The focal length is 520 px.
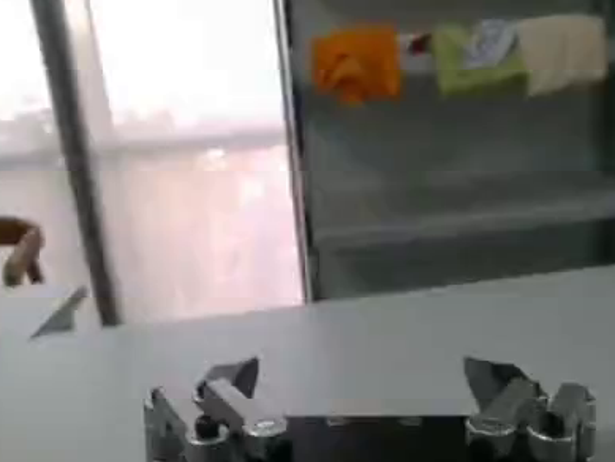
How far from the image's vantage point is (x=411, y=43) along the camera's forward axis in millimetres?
1145

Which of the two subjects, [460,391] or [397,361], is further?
[397,361]

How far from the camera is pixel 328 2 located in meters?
1.419

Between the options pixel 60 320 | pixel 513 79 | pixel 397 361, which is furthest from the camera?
pixel 513 79

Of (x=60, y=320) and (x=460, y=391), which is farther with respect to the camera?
(x=60, y=320)

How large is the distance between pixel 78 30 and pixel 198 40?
0.363 metres

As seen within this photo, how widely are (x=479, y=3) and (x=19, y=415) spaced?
1458 millimetres

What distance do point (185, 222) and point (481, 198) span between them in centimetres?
95.7

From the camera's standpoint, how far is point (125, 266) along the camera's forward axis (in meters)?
1.799

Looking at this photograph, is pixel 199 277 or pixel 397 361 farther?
pixel 199 277

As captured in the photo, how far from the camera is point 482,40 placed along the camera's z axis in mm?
1091

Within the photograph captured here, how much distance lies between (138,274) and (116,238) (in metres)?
0.143

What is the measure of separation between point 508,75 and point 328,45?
385 millimetres

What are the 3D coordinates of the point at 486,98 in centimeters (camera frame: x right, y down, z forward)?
(51.3, -37.8, 147.7)

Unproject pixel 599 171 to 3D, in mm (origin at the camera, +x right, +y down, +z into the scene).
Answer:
(870, -176, 1507)

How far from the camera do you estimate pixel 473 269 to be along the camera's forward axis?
5.148 feet

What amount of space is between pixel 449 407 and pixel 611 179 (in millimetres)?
1254

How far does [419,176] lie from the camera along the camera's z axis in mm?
1523

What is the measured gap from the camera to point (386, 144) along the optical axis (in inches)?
58.85

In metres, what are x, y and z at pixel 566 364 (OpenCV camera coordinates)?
(0.228, 0.117, 0.444)

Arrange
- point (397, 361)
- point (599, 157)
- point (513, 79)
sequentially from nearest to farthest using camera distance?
point (397, 361), point (513, 79), point (599, 157)

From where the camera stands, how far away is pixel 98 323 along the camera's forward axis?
72.42 inches

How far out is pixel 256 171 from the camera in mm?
1712
